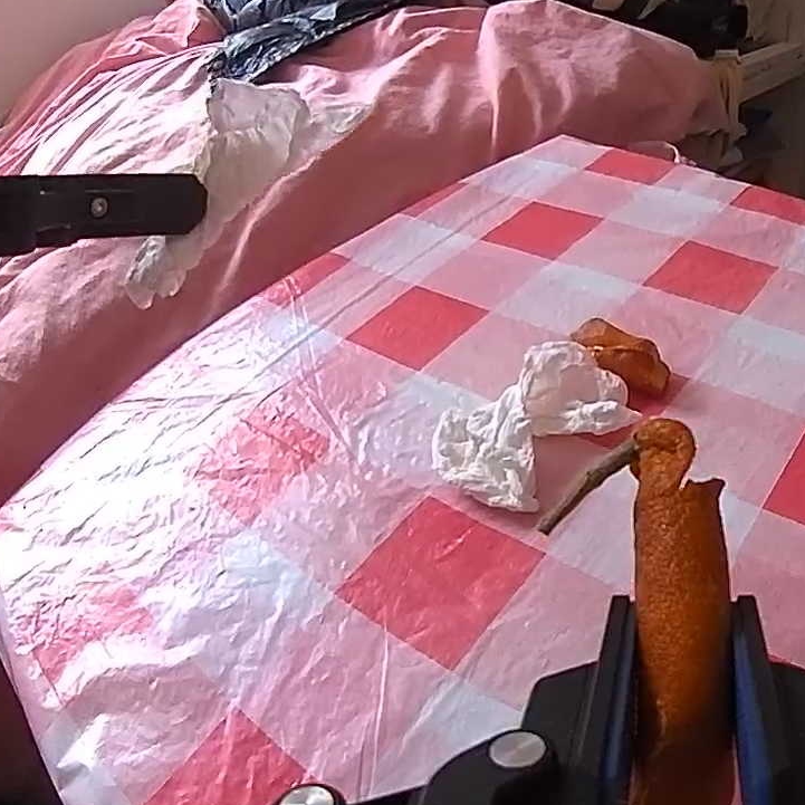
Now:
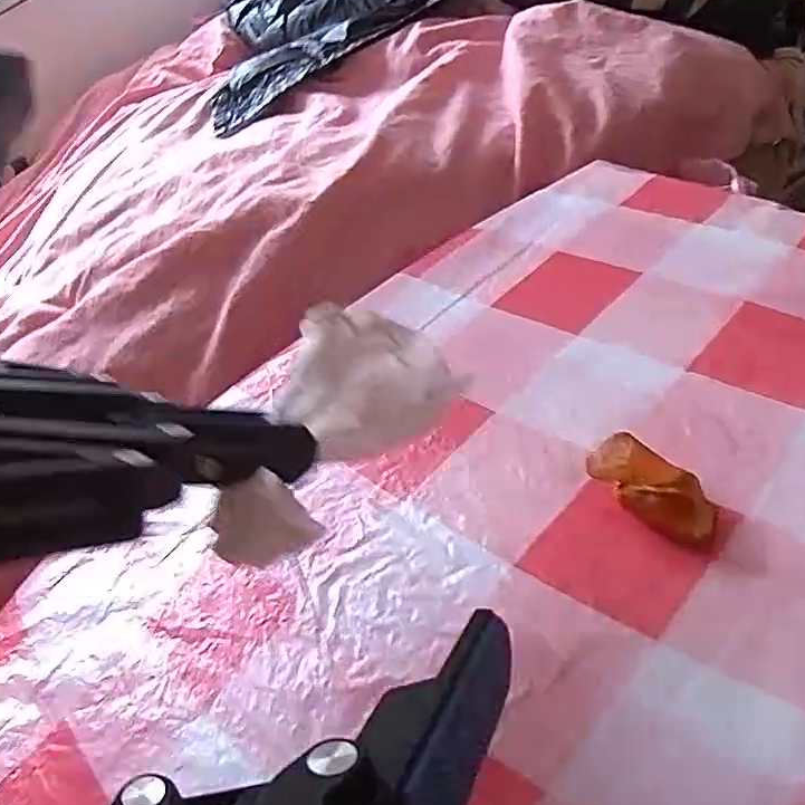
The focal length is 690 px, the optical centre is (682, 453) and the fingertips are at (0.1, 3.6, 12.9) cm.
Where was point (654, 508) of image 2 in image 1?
[626, 362]
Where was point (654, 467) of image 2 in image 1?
[624, 337]
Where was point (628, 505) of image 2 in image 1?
[604, 364]
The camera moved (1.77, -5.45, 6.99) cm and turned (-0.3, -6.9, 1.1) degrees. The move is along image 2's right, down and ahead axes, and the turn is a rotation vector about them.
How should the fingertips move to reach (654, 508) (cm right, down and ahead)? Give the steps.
Match in image 1: (626, 362)
Lens distortion: small
Without the rotation = (626, 362) rotated by (0.3, 6.9, -1.1) degrees = (707, 359)
Parallax in y = 359 - 508 = -149 px
Pixels from centre = 359 - 453 = -94 px
Depth = (focal length * move down - pixels from centre * move ahead) / parallax = (690 * (-5.45) - (-94) * 6.99) / (-149) = (-3760.5 - (-657.06)) / (-149) = -3103.44 / (-149) = 20.8 cm
Right of the camera = (x - centre x) * depth / focal length = (654 - 682) * 20.8 / 690 = -0.8 cm
Down from the camera = (y - centre y) * depth / focal length = (508 - 453) * 20.8 / 690 = 1.7 cm
Offset = (right, down, depth) - fingertips = (-0.8, 1.7, 20.8) - (0.1, 3.6, 12.9) = (-0.9, -1.9, 7.9) cm
If I closed now, would that point be between the fingertips? no
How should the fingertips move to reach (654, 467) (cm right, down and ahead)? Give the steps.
Match in image 1: (624, 337)
Lens distortion: small
Without the rotation = (624, 337) rotated by (0.3, 6.9, -1.1) degrees = (705, 334)
Parallax in y = 334 - 467 = -133 px
Pixels from centre = 334 - 453 = -119 px
Depth = (focal length * move down - pixels from centre * move ahead) / parallax = (690 * (-5.45) - (-119) * 6.99) / (-133) = (-3760.5 - (-831.81)) / (-133) = -2928.69 / (-133) = 22.0 cm
Right of the camera = (x - centre x) * depth / focal length = (654 - 682) * 22.0 / 690 = -0.9 cm
Down from the camera = (y - centre y) * depth / focal length = (467 - 453) * 22.0 / 690 = 0.4 cm
Offset = (right, down, depth) - fingertips = (-0.9, 0.4, 22.0) - (0.1, 3.6, 12.9) = (-1.0, -3.2, 9.1) cm
If I closed now, would that point be between the fingertips? no
